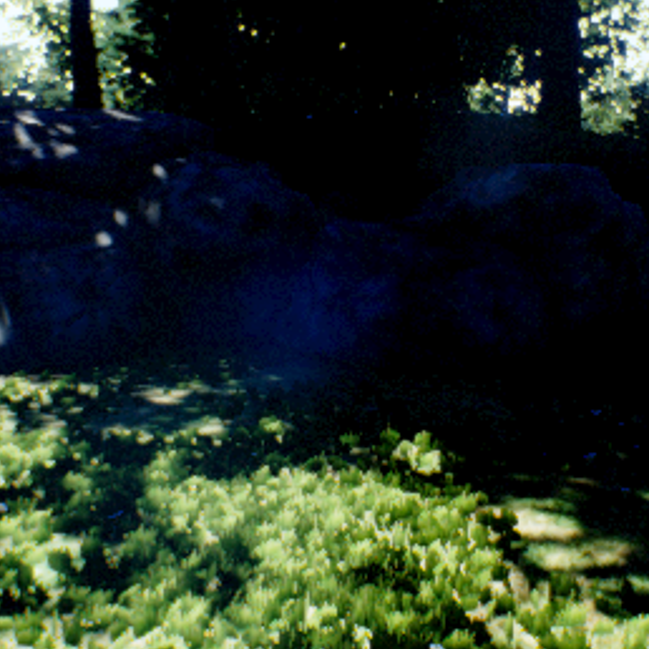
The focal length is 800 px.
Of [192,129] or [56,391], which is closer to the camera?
[56,391]

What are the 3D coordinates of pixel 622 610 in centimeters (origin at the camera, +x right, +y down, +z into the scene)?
(108, 101, 296)

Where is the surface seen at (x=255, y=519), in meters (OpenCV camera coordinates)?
(-0.30, 0.87, 3.91)

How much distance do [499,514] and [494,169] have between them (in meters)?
6.91

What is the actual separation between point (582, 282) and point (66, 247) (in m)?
5.60

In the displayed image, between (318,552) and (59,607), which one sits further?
(318,552)

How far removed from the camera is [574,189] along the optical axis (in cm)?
869

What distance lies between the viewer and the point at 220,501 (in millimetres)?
4044

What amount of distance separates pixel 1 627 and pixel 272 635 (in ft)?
3.06

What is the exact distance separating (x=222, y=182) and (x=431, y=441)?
203 inches

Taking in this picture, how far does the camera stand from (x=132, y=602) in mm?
3003

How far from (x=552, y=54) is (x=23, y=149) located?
29.8ft

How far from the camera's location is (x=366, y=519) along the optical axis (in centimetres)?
393

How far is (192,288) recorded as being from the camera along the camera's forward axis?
876 centimetres

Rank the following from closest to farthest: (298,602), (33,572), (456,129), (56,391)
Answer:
(298,602) → (33,572) → (56,391) → (456,129)

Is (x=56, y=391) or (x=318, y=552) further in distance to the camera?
(x=56, y=391)

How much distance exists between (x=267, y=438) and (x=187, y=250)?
13.1ft

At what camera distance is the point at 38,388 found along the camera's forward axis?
22.2 feet

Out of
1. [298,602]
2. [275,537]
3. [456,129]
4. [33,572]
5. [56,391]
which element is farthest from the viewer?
[456,129]

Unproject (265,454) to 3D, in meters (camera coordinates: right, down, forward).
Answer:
(-0.33, 0.75, 5.06)

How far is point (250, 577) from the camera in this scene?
3331mm

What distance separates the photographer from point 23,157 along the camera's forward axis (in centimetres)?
994

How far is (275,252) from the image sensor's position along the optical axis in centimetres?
868
